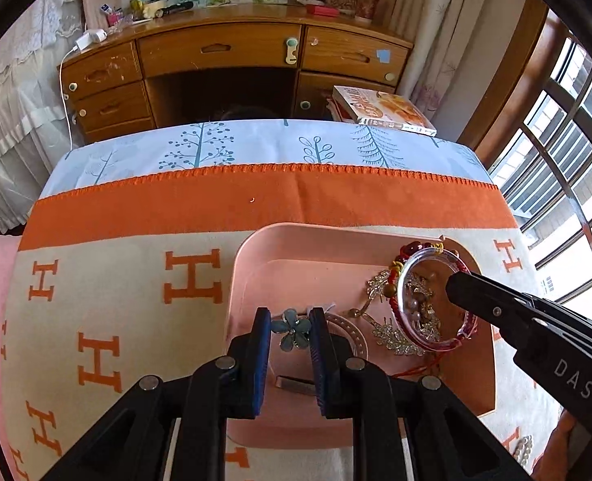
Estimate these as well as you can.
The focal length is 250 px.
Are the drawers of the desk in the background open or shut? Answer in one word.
Shut
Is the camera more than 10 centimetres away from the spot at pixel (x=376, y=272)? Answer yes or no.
Yes.
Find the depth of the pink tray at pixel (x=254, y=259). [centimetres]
16.4
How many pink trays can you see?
Just one
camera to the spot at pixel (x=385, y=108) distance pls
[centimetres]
54.2
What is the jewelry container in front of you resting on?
A cream and orange patterned cloth
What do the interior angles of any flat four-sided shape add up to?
They add up to 360 degrees.
